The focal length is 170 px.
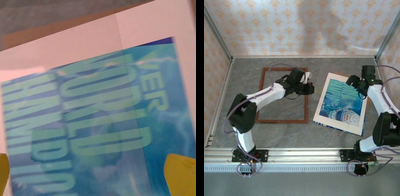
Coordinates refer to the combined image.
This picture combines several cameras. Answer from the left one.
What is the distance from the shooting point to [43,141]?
23.6 cm

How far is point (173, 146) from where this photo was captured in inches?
7.78

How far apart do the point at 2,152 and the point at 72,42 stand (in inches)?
7.77

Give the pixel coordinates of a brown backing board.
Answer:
(71, 24)

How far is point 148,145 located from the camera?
8.02 inches

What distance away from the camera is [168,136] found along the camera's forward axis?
0.654 ft

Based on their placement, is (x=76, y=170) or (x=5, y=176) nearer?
(x=5, y=176)

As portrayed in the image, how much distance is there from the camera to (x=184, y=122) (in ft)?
0.645

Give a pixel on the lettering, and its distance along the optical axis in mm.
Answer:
[108,148], 214 mm

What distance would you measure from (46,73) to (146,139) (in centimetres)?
16.1

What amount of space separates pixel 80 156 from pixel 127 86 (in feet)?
0.359

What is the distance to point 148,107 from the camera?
0.206 m

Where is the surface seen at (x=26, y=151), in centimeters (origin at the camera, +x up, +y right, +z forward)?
(-7.9, -10.5, 24.1)

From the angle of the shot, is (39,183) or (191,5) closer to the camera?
(191,5)

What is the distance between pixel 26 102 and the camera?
24.6 centimetres

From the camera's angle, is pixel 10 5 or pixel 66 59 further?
pixel 10 5

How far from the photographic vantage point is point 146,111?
0.678ft

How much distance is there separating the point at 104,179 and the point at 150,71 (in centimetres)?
14.5

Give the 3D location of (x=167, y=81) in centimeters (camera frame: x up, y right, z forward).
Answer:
(1.9, 8.1, 20.4)
